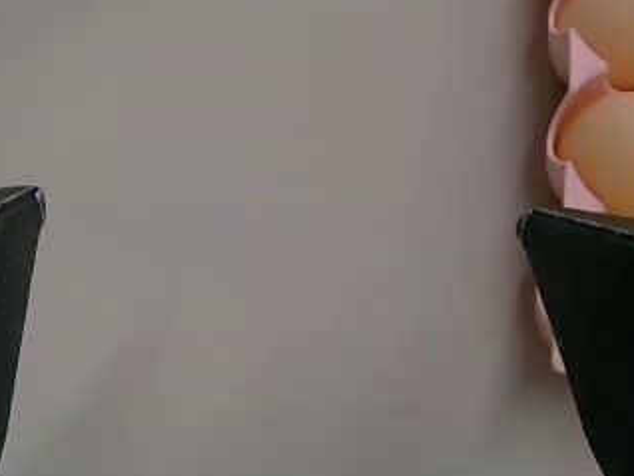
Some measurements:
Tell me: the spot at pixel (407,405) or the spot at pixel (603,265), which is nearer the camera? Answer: the spot at pixel (603,265)
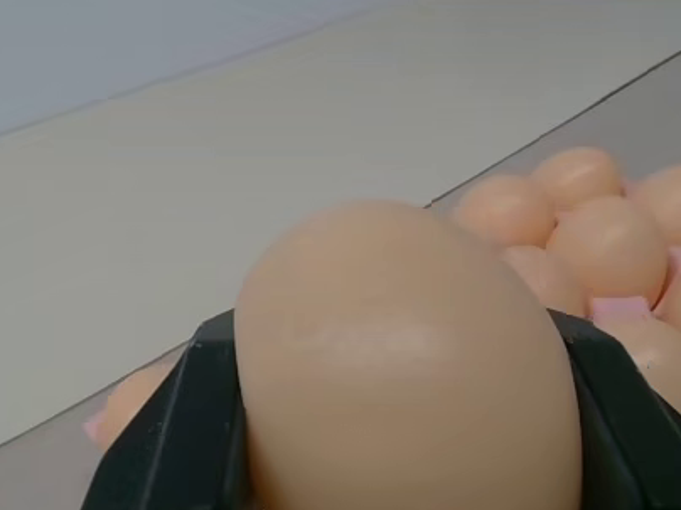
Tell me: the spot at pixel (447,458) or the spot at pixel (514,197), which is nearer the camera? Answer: the spot at pixel (447,458)
